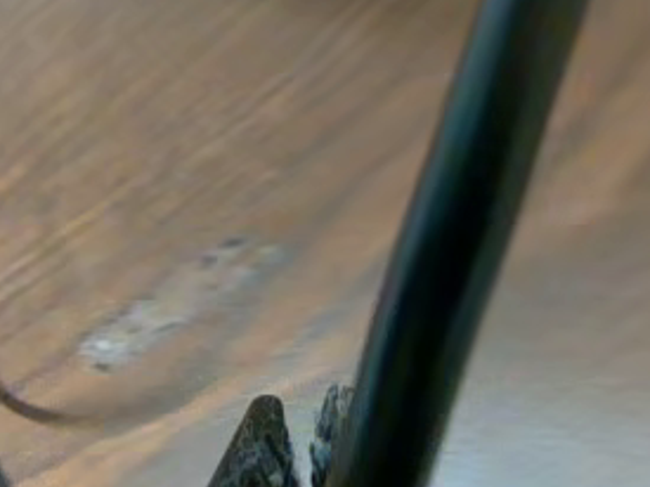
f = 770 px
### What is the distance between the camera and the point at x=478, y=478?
The point at x=478, y=478 sits about 25.0 centimeters away.

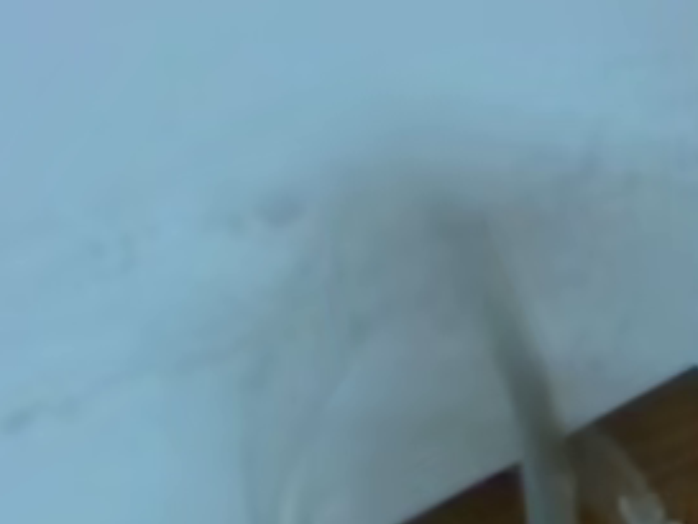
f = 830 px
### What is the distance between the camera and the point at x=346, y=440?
The point at x=346, y=440 sits about 29.0 centimeters away.

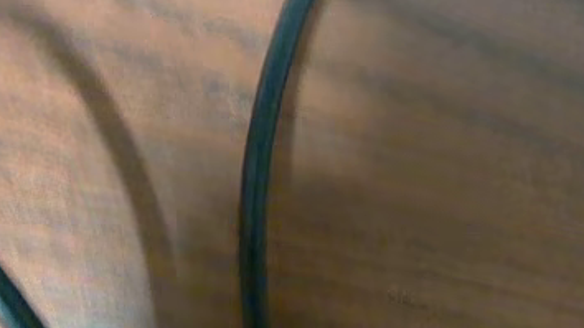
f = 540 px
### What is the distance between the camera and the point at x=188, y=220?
The point at x=188, y=220 sits about 10.1 centimeters away.

